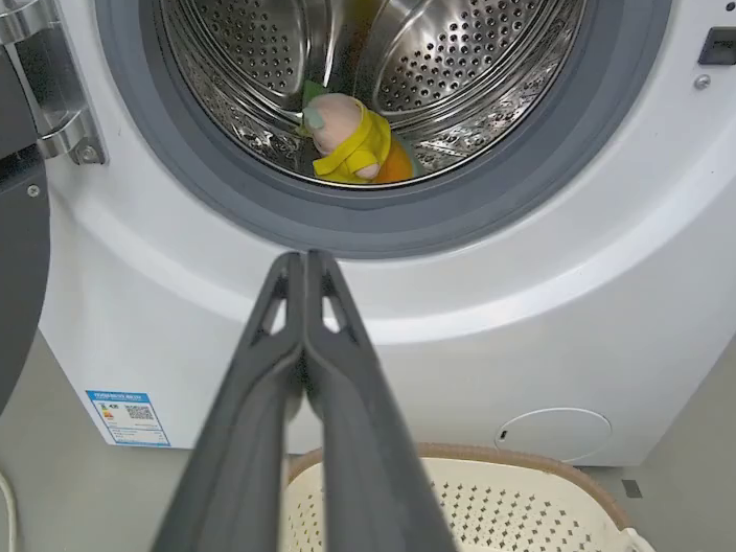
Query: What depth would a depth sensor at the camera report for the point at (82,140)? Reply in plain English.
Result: The distance from the camera to the point at (82,140) is 13.3 inches.
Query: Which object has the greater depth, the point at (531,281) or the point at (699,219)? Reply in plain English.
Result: Comparing how far the point at (531,281) and the point at (699,219) are from the camera, the farther is the point at (531,281).
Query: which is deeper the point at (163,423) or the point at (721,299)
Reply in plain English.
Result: As for the point at (163,423) and the point at (721,299), the farther away is the point at (163,423).
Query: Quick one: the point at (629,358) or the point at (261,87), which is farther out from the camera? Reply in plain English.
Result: Comparing the point at (261,87) with the point at (629,358), the object at greater depth is the point at (261,87).
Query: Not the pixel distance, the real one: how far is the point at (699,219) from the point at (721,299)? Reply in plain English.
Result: From the point at (699,219) to the point at (721,299) it is 3.6 inches.
